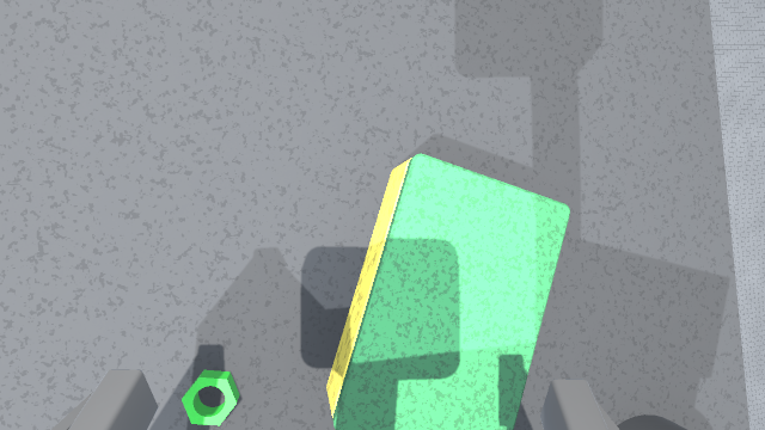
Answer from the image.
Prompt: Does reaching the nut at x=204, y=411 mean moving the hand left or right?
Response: left

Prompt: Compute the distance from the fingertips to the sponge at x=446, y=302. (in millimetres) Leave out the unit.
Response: 53

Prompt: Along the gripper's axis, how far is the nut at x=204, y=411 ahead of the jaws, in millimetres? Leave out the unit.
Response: 31

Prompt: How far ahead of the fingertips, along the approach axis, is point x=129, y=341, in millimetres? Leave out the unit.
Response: 43

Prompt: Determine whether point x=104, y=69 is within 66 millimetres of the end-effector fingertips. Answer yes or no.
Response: No

